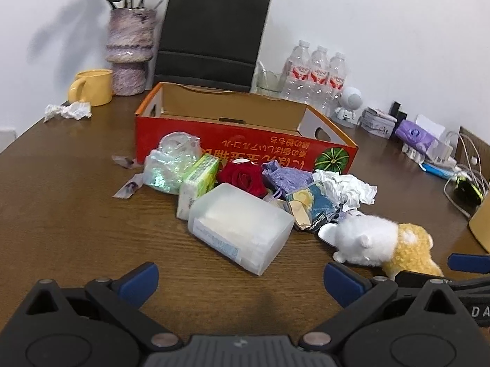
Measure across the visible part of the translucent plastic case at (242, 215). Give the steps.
Real size ≈ 6.5 cm
Edge pixels: (219, 252), (256, 196)
Size in the image = sqrt((256 - 219)^2 + (252 - 196)^2) = 67 px
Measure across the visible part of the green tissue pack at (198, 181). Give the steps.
Real size ≈ 7.4 cm
Edge pixels: (176, 211), (217, 157)
Size in the image = sqrt((217 - 176)^2 + (211 - 157)^2) = 68 px
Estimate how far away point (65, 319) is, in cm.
5.8
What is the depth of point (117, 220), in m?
0.244
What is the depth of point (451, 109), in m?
0.819
